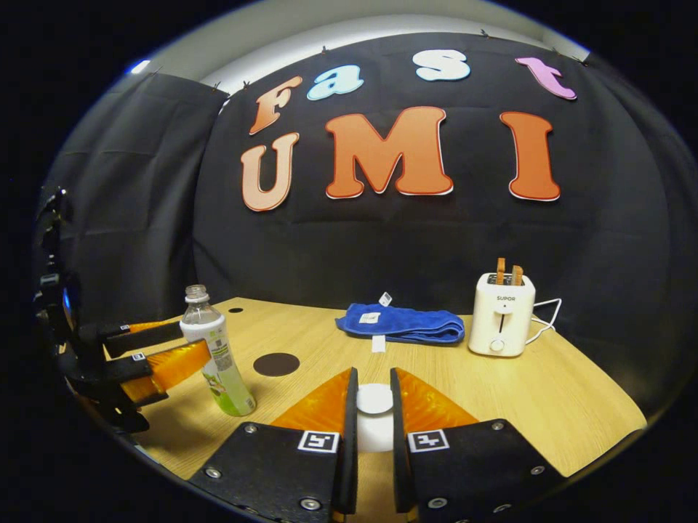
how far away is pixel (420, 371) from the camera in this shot 36.5 cm
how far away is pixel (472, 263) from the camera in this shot 56.1 cm
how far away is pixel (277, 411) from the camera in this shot 26.3 cm
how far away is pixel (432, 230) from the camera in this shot 59.1 cm
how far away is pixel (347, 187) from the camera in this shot 66.9 cm
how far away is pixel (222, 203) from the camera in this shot 93.7 cm
